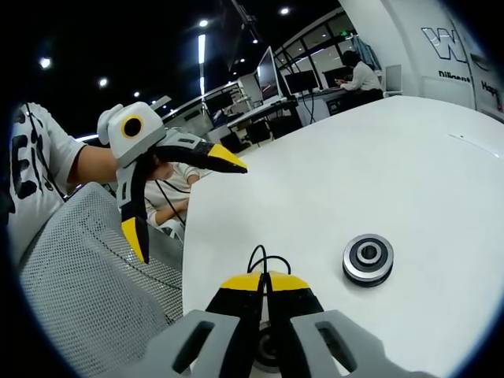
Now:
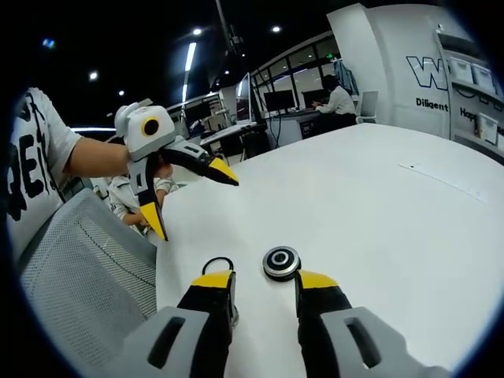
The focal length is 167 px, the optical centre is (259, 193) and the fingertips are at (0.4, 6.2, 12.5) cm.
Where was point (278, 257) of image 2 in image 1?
[365, 252]
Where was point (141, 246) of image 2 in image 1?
[163, 244]
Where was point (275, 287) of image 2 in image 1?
[359, 294]
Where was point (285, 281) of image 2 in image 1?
[371, 287]
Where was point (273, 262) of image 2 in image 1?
[360, 259]
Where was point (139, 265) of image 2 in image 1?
[162, 268]
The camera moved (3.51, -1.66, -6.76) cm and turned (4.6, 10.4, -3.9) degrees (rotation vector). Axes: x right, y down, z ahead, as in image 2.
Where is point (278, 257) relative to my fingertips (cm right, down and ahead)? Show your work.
Match in image 1: (365, 252)
Lens distortion: too large to triangulate
Depth by eye ~ 17.8 cm
Right of the camera ~ 2.2 cm
Down from the camera ~ 7.3 cm
Offset = (right, down, depth) - fingertips = (2.2, 7.3, 17.8) - (0.4, 6.2, 12.5) = (1.8, 1.1, 5.3) cm
Between the fingers? no
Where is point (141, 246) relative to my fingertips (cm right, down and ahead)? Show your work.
Match in image 1: (163, 244)
Lens distortion: too large to triangulate
Depth by eye ~ 25.0 cm
Right of the camera ~ -22.6 cm
Down from the camera ~ 10.3 cm
Offset = (right, down, depth) - fingertips = (-22.6, 10.3, 25.0) - (0.4, 6.2, 12.5) = (-23.0, 4.1, 12.5) cm
Between the fingers? no
